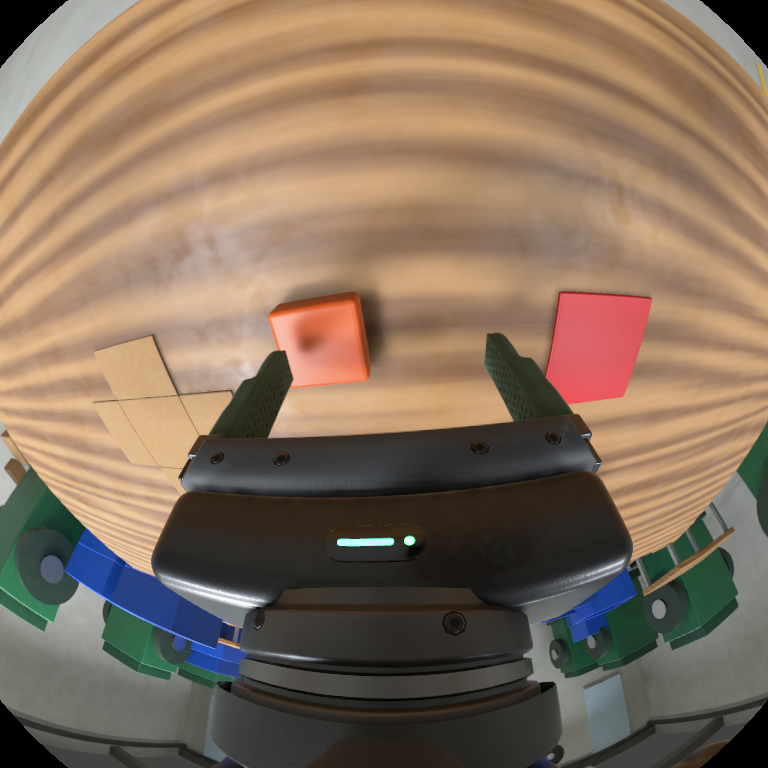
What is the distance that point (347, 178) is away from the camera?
14.2 centimetres

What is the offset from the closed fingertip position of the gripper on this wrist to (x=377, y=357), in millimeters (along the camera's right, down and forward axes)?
(-6, -3, 44)

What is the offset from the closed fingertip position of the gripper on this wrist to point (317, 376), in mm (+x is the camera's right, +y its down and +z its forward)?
(-44, 10, 27)

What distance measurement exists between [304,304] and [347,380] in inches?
2.19

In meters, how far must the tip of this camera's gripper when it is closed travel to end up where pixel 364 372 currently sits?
0.030

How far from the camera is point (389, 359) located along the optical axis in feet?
0.683

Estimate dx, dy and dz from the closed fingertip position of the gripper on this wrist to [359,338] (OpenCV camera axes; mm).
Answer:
(-16, -12, 13)

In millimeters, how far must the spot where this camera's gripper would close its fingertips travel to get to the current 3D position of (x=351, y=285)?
53

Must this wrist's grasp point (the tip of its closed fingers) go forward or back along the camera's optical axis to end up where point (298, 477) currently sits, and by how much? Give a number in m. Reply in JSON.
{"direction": "back", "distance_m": 0.096}

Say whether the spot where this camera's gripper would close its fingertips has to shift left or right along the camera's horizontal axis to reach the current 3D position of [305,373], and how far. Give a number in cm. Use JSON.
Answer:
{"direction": "left", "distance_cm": 5.2}

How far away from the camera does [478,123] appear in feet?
0.394

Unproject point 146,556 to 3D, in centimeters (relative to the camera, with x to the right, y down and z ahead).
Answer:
(-63.3, 46.0, 52.6)

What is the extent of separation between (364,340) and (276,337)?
0.179 ft

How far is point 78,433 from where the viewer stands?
26.9 cm

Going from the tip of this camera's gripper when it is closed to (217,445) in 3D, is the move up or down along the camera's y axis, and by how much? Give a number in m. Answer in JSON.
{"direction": "down", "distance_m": 0.034}

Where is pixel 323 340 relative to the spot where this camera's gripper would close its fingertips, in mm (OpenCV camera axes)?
(-38, -11, 13)

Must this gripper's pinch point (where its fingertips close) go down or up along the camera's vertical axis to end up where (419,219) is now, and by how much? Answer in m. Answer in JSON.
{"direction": "up", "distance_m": 0.081}

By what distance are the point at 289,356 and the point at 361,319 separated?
2.00 inches

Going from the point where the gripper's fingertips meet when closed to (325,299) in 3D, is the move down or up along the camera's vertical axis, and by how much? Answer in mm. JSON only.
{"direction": "up", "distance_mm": 35}

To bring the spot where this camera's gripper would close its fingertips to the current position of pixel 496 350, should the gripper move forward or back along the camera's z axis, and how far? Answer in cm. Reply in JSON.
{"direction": "back", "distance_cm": 2.3}
